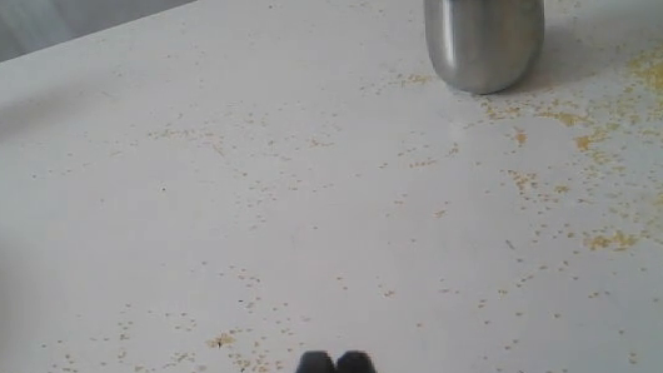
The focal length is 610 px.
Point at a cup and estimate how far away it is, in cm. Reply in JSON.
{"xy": [484, 4], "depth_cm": 35.7}
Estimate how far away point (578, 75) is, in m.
0.397
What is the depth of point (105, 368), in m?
0.313
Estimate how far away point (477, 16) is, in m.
0.362
